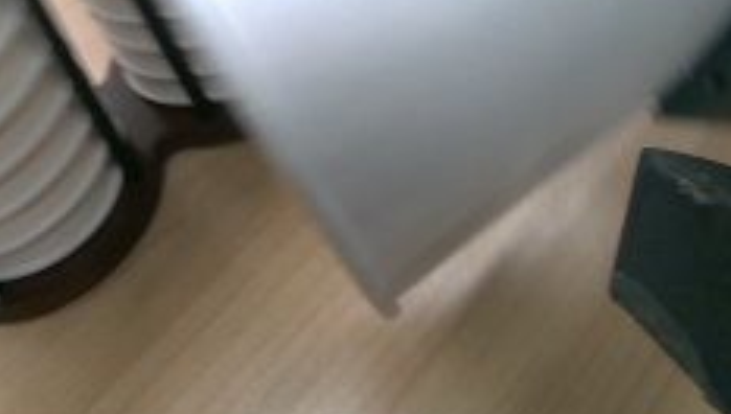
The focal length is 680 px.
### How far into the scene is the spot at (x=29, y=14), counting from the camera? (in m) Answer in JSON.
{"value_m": 0.182}

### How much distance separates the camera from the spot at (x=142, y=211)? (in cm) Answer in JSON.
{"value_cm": 24.0}

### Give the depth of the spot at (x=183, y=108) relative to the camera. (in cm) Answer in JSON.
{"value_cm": 26.0}

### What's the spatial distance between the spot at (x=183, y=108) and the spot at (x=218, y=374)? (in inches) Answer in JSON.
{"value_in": 4.3}

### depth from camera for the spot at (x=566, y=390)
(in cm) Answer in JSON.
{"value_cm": 18.9}

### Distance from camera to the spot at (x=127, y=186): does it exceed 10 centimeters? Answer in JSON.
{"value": true}

